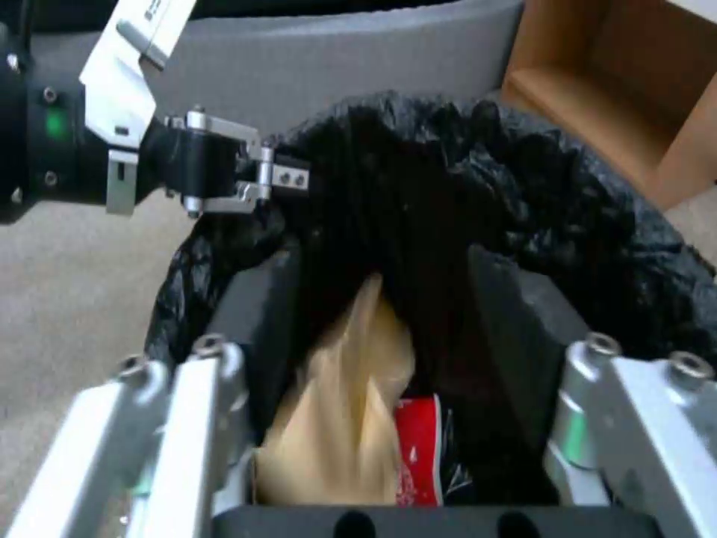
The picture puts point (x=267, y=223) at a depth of 0.252 m.
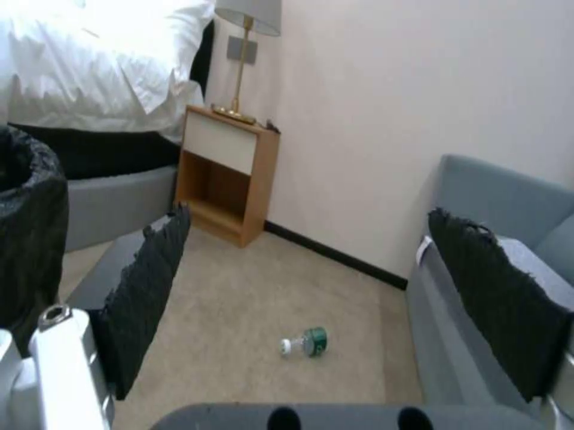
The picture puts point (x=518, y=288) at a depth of 0.078 m.
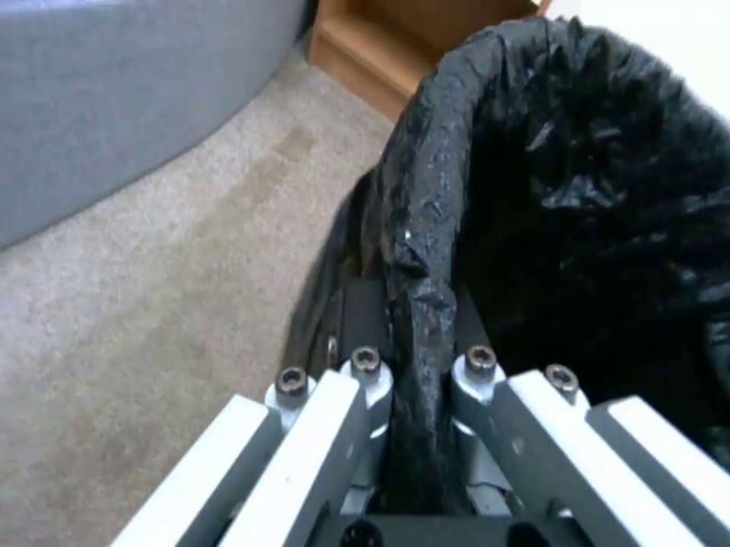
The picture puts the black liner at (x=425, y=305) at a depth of 0.104 m.
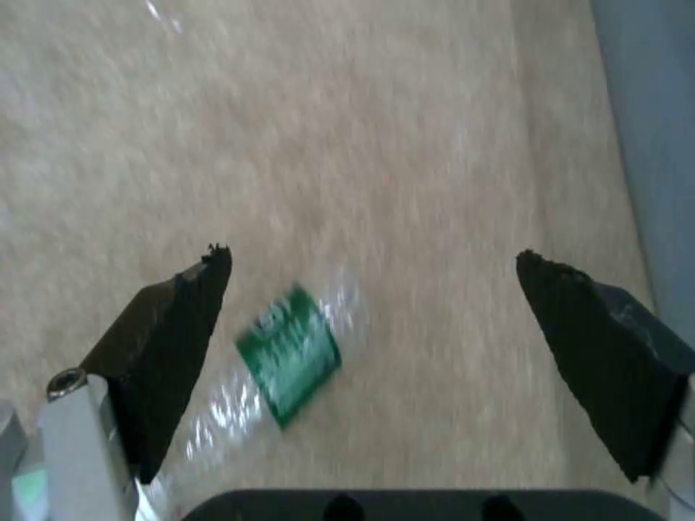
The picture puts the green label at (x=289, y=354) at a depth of 0.225 m.
